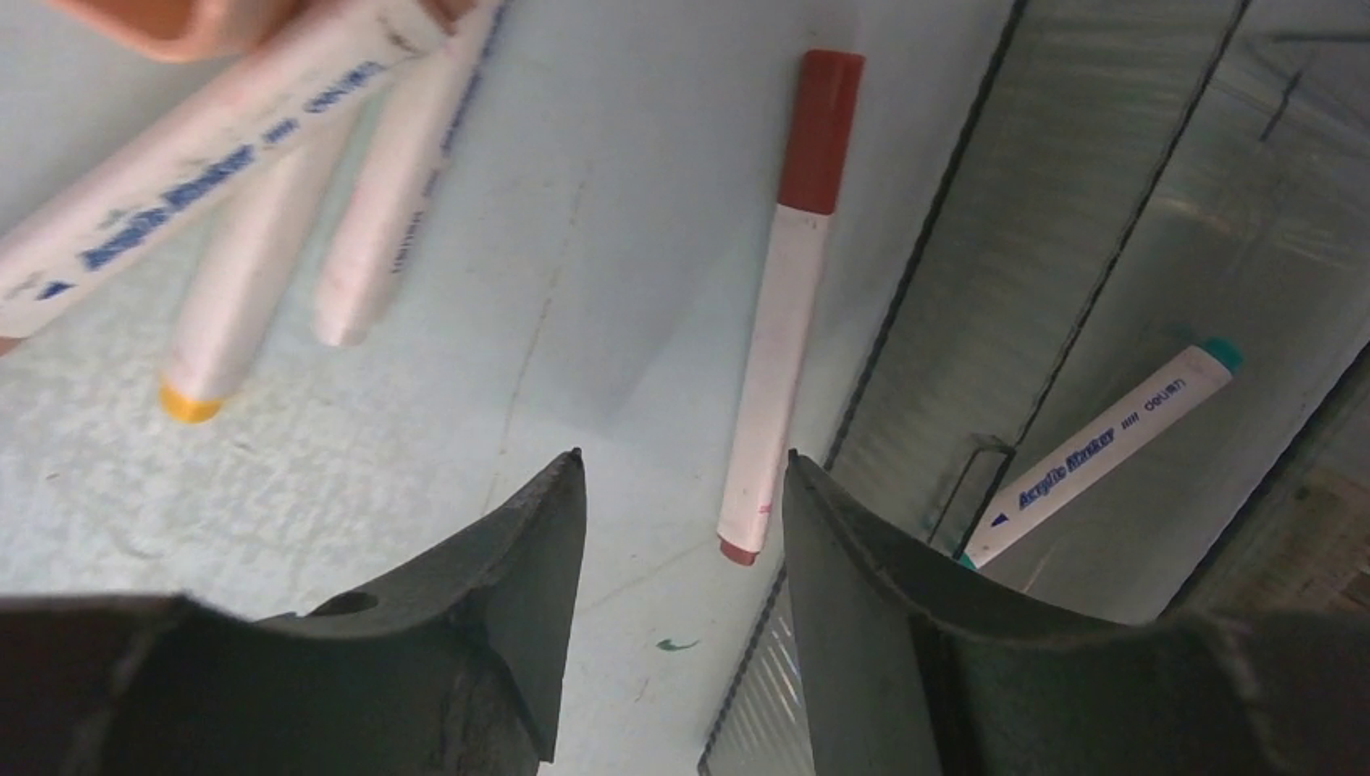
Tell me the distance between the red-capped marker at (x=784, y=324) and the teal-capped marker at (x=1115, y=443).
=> Approximately 108 mm.
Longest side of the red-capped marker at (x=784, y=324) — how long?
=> Approximately 124 mm.
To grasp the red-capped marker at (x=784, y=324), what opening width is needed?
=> Approximately 12 mm.
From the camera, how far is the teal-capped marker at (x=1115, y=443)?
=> Approximately 194 mm.
